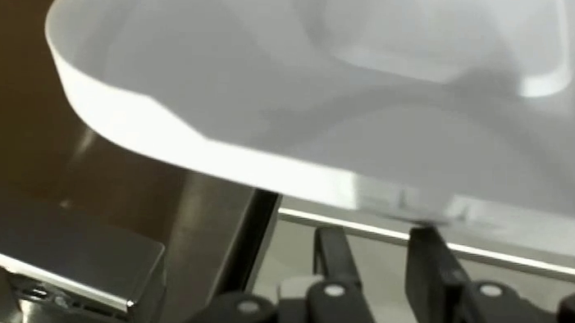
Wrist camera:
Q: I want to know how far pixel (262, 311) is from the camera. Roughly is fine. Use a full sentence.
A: The z-distance from the camera to pixel (262, 311) is 116 mm.
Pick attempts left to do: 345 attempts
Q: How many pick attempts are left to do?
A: There are 345 pick attempts left to do.
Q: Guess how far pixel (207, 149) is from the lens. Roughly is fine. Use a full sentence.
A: From the viewpoint of this photo, pixel (207, 149) is 169 mm away.
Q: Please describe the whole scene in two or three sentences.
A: A large white object with rounded corners and a raised rim, like a tray or tub, fills much of the upper part of the view. Black gripper fingers reach in from the bottom edge. A dark brown surface is on the left, with a grey metallic, box-like object in the lower left corner.
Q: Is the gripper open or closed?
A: Open, with a gap between the fingers.
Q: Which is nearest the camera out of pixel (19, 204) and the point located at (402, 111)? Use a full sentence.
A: Between pixel (19, 204) and the point located at (402, 111), the lens is nearest to the point located at (402, 111).
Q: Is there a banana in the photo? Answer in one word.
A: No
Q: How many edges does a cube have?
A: A cube has 12 edges.
